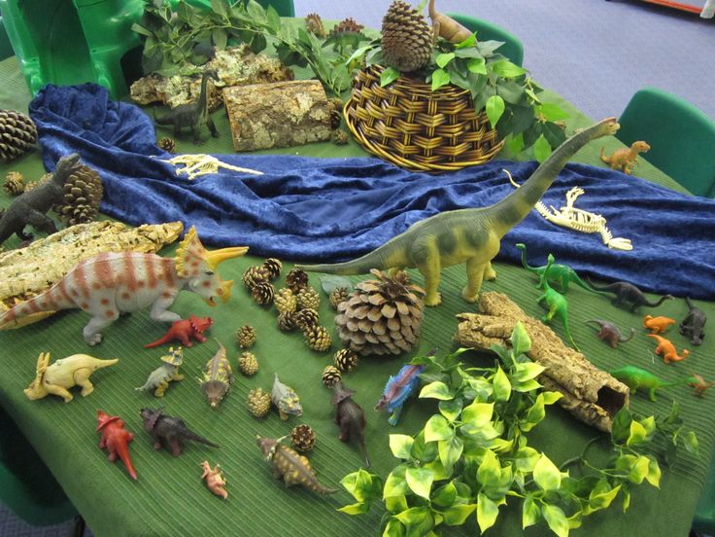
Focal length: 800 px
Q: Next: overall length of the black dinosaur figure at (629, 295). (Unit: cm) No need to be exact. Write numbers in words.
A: Eleven centimetres.
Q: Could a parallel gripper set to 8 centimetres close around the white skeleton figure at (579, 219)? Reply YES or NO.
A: YES.
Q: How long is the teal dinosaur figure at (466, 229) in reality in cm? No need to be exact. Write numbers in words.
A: Forty-two centimetres.
